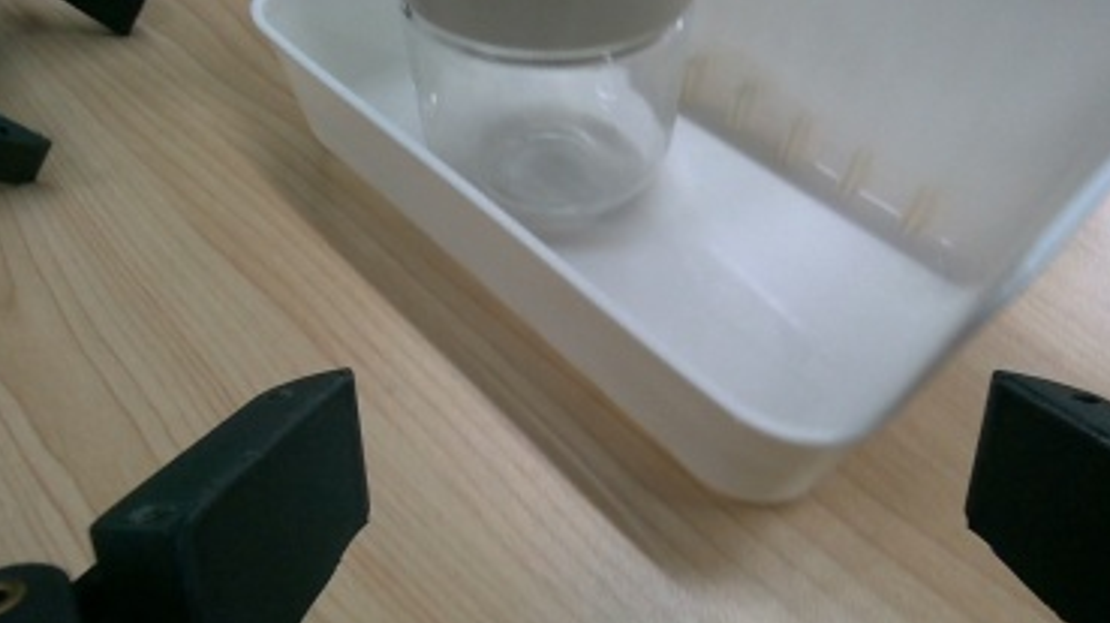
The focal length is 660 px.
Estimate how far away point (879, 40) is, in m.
0.20
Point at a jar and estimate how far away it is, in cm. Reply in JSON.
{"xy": [551, 112], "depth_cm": 17.3}
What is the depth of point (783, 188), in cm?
23.7
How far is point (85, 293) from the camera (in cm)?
19.7
